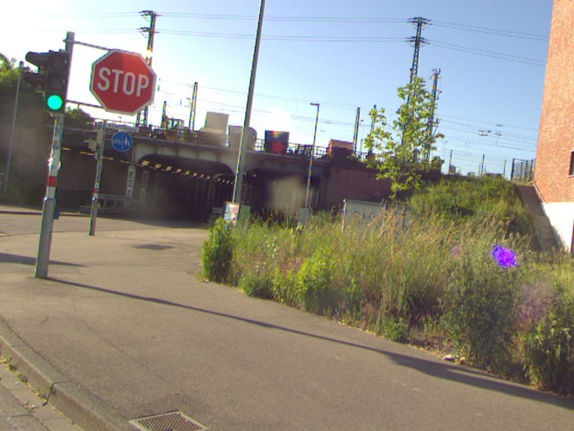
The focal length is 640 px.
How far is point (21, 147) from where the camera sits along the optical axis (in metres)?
48.6

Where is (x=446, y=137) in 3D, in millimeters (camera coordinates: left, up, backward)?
(-4939, 2314, -19247)

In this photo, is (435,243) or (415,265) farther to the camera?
(435,243)

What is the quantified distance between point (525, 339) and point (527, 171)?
43114 mm

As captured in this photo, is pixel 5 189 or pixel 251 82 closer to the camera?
pixel 251 82

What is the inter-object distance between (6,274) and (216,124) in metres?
42.6

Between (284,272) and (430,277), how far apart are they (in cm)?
230

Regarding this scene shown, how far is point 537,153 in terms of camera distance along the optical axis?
44.3 meters

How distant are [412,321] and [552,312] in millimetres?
1910

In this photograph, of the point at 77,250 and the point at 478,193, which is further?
the point at 478,193

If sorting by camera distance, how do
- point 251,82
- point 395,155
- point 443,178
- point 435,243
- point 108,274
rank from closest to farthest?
point 435,243, point 108,274, point 251,82, point 395,155, point 443,178

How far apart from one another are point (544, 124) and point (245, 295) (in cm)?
3966

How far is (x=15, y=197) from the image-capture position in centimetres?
4498

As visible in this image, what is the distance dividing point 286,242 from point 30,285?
14.3 feet

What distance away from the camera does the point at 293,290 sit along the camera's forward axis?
28.4 feet

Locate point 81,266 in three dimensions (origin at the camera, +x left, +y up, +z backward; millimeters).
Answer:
(3369, -825, -11153)

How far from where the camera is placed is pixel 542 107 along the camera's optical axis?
145ft

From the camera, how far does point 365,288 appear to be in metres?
8.43

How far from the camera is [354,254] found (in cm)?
913

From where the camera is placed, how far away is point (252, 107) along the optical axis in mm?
15655

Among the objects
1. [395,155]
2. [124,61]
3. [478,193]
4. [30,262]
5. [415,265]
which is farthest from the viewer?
[478,193]

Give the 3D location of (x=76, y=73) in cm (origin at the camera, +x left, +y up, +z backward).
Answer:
(306, 202, -984)

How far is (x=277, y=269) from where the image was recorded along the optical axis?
9.65 metres
